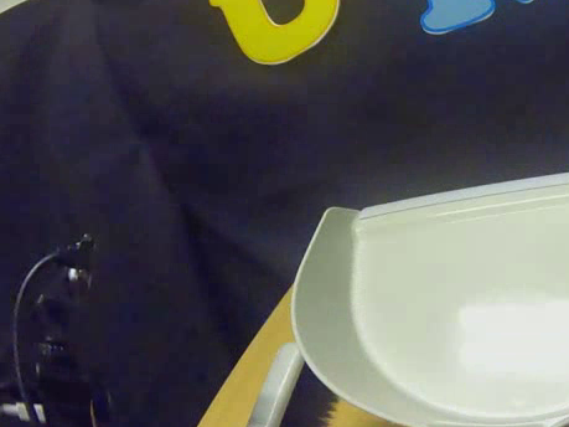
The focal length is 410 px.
Query: Find the difference in distance from the camera, the spot at pixel (340, 197) versus the spot at pixel (420, 310).
A. 62.6cm
B. 100.9cm
Result: A.
Query: How far into the scene is the spot at pixel (351, 133), counting from the camera?
A. 16.5cm
B. 70.4cm
C. 34.1cm
D. 8.0cm
Result: B.
Query: Quick check: how far is the spot at pixel (420, 310) from the spot at pixel (424, 53)?
A. 100.6cm
B. 29.3cm
C. 54.3cm
D. 15.8cm
Result: C.
Query: Check whether the distance from the camera to the spot at pixel (424, 53) is below 40cm.
A. No
B. Yes
Result: A.
Query: Find the distance between the spot at pixel (350, 53) and the camera.
A. 236.0cm
B. 33.0cm
C. 63.6cm
D. 122.5cm
Result: C.
Query: Need depth of the spot at pixel (536, 163) from the camera.
A. 52.3cm
B. 86.8cm
C. 31.5cm
Result: A.
